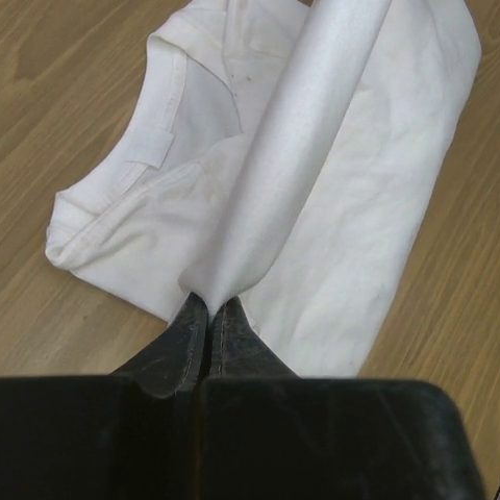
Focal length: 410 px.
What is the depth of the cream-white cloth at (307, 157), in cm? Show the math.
Physical size ≈ 21.0 cm
Edges: (141, 90), (426, 205)
Size in the image = sqrt((426 - 141)^2 + (205 - 90)^2) = 307 px
Depth = focal length * physical size / size in the image = 410 * 21.0 / 307 = 28.0 cm
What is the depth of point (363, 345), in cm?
22.8
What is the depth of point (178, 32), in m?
0.304
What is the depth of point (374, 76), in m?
0.236
